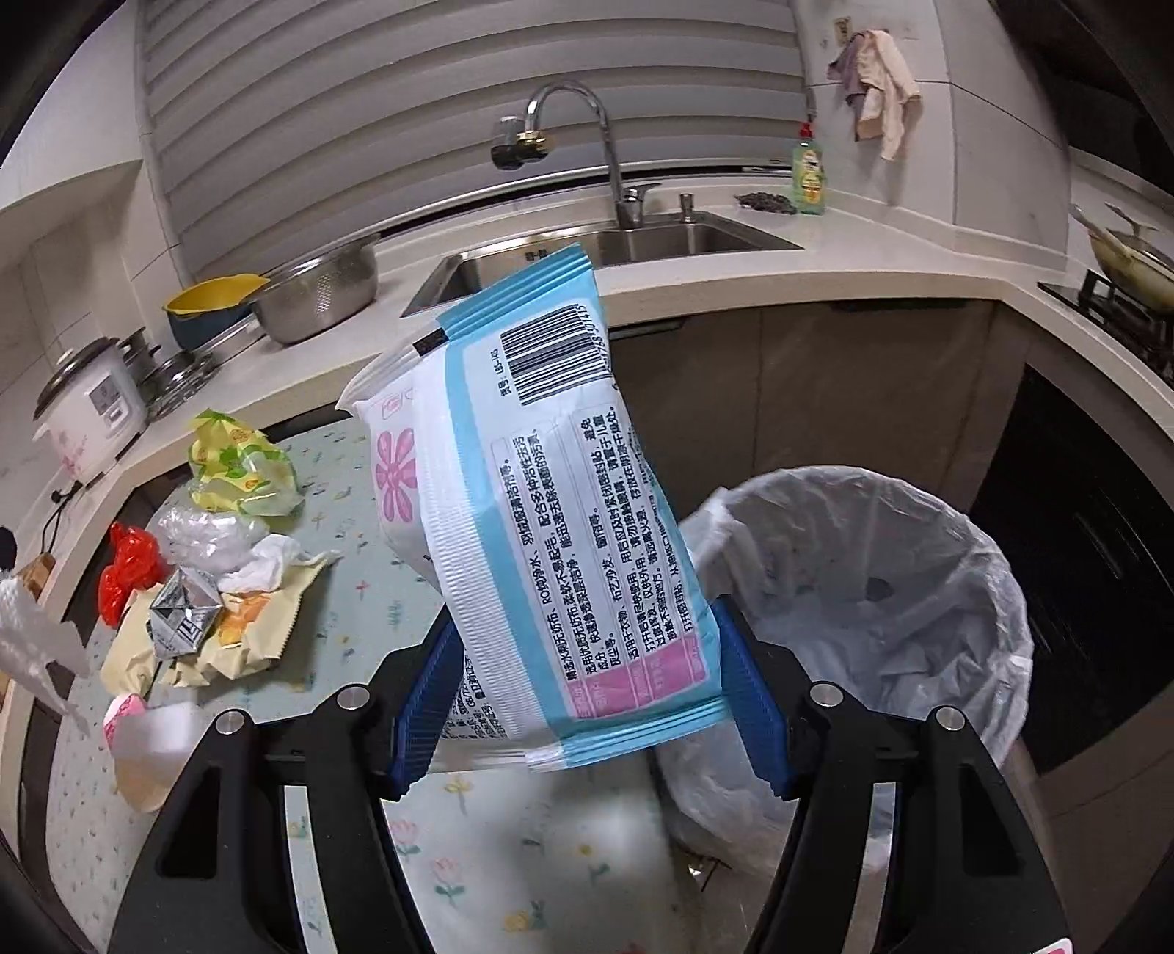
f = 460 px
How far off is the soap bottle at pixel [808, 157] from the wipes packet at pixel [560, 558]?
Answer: 1.058 m.
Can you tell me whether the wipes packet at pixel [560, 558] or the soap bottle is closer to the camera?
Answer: The wipes packet.
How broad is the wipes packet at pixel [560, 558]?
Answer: 0.049 m.
